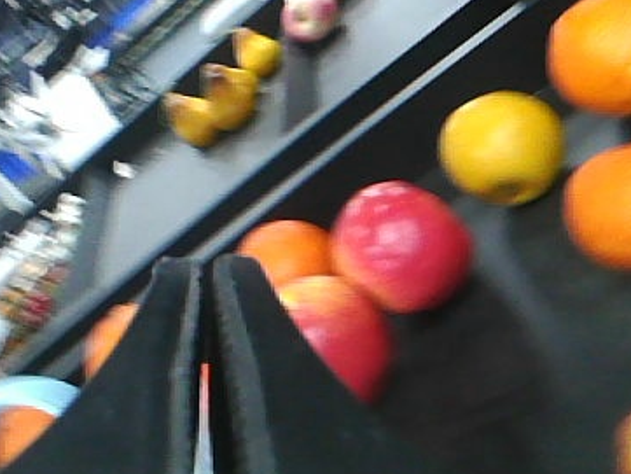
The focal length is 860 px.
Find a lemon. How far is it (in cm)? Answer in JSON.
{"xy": [502, 142], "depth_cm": 62.9}
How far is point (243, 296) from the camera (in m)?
0.102
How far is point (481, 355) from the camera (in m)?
0.566
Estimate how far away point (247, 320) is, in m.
0.095
